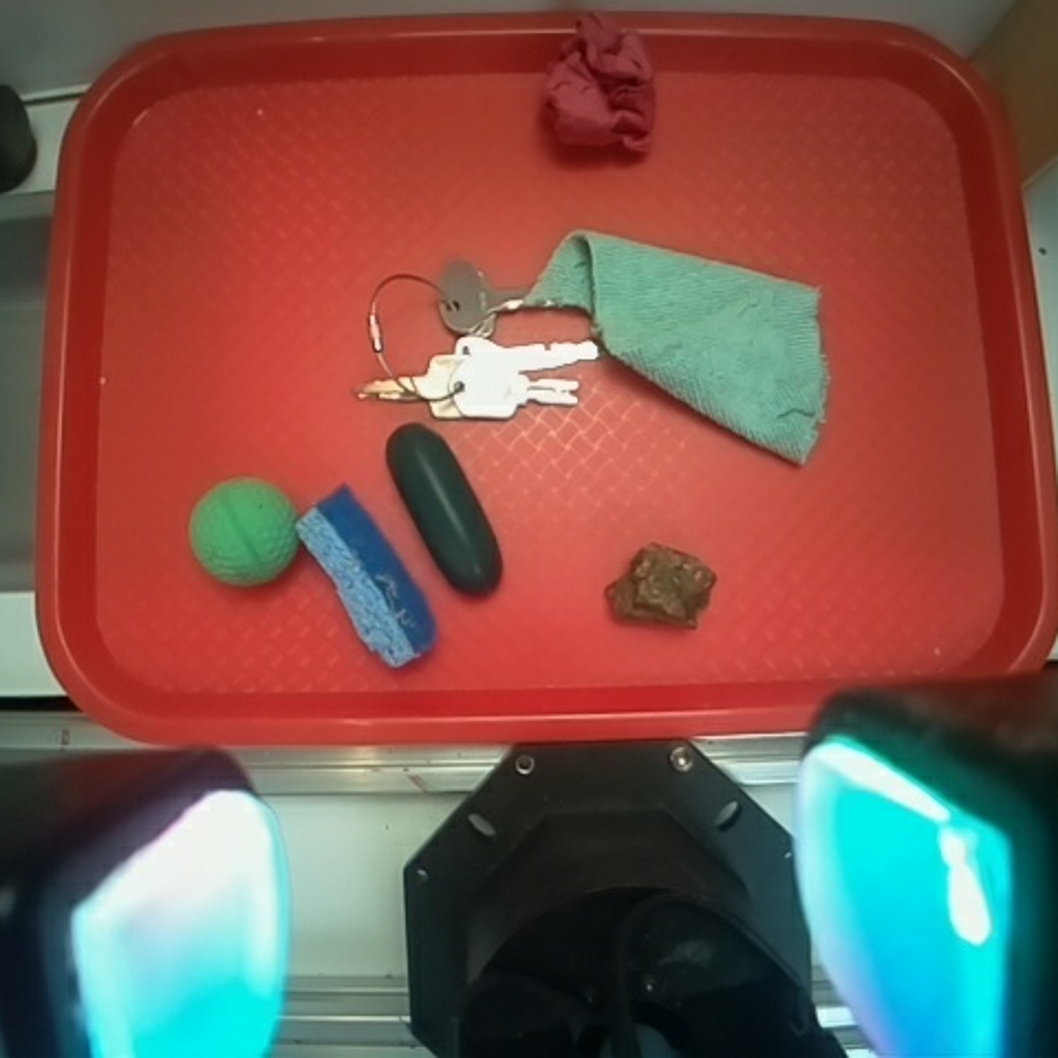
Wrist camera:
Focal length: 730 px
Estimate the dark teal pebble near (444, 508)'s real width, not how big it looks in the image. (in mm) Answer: Looks like 25 mm.
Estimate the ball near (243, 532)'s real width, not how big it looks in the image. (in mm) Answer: Looks like 36 mm.
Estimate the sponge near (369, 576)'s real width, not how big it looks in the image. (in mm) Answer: Looks like 25 mm.
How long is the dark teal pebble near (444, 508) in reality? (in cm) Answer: I'd put the dark teal pebble near (444, 508) at 7.1 cm.
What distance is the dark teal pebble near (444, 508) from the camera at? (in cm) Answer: Close to 27.1 cm.
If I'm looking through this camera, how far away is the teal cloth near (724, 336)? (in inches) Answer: It's about 11.5 in away.
